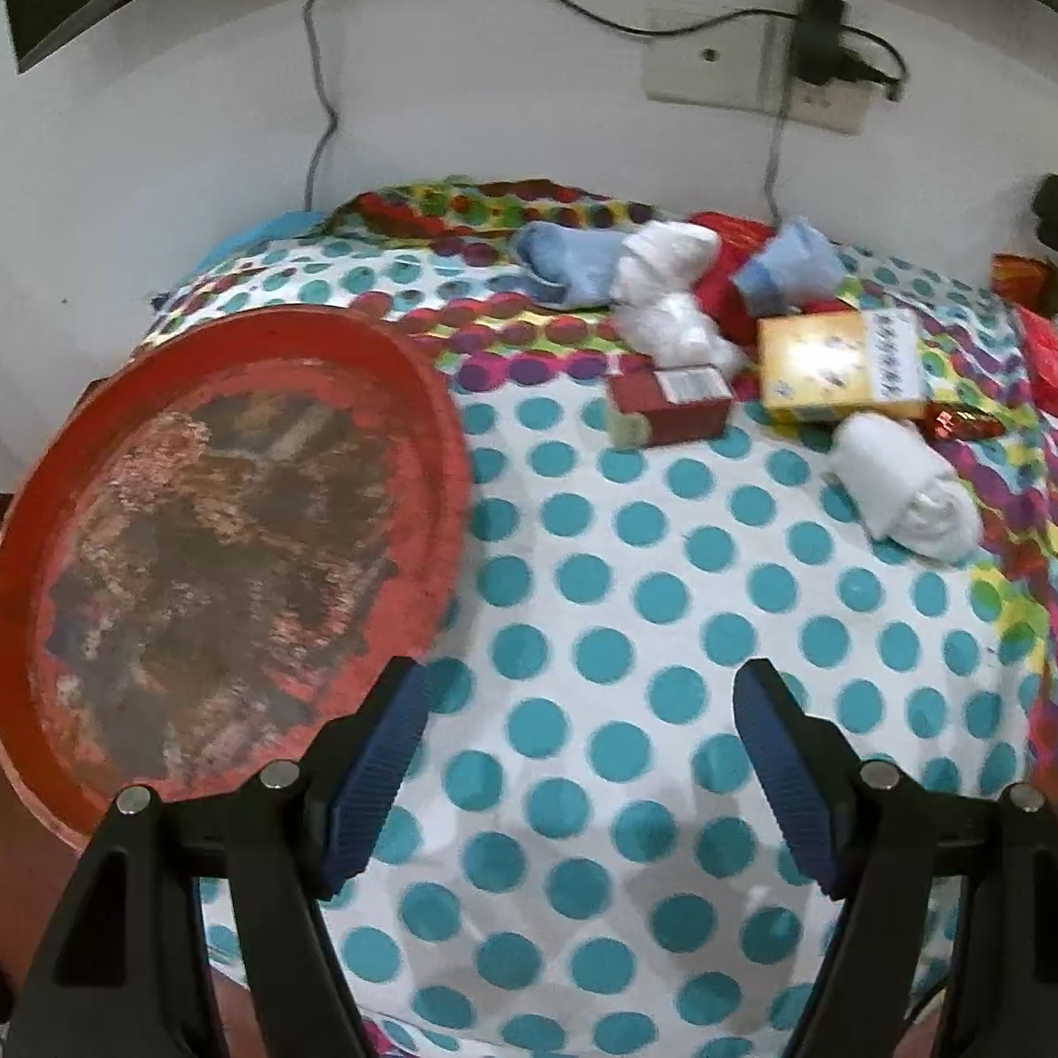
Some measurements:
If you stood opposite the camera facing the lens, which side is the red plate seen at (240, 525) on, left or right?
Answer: right
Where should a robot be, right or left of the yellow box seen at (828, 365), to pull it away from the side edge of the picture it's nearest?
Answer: left
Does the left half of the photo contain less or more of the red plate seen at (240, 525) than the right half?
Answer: more
